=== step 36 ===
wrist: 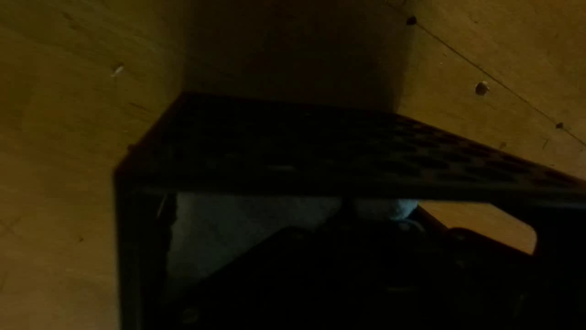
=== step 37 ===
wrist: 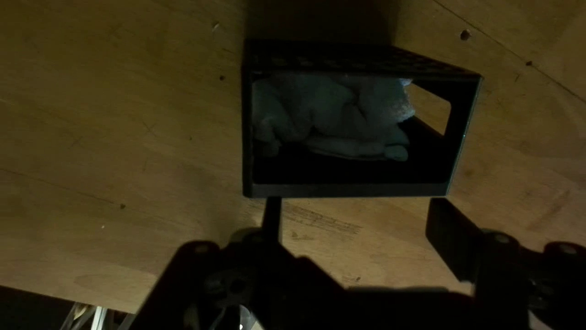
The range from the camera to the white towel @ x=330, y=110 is 0.213 m.
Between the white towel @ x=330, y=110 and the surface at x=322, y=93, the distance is 0.012 m.
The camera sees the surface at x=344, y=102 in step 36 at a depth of 0.209 m.
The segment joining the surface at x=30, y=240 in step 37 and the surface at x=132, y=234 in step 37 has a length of 0.101 m.
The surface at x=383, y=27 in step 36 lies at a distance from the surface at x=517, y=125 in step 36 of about 0.126 m.
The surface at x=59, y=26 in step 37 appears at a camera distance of 0.267 m.
